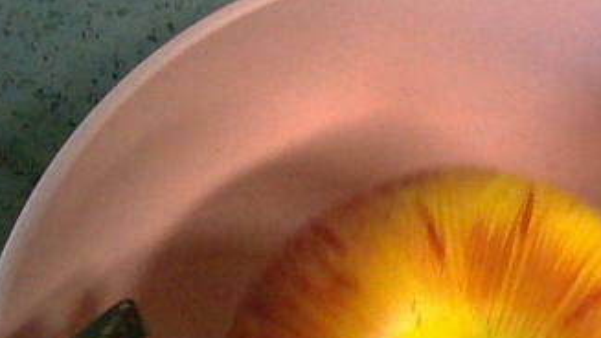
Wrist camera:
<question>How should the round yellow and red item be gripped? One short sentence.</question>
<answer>Grip it gently around its sides, as it looks like a fruit that could bruise.</answer>
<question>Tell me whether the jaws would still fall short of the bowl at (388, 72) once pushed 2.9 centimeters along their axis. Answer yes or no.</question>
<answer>yes</answer>
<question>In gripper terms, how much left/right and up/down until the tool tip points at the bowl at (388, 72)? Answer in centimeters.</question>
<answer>0.5 centimeters to the left and 1.6 centimeters up</answer>
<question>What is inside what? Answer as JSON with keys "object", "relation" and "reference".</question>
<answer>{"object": "round yellow and red fruit-like item", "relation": "in", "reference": "pink bowl"}</answer>
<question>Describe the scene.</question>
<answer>A close view shows part of a pinkish bowl holding a round, streaked yellow and red item that looks like an apple. The bowl rests on a speckled grey-green surface. A dark tip, probably part of the gripper, pokes in at the bottom left.</answer>
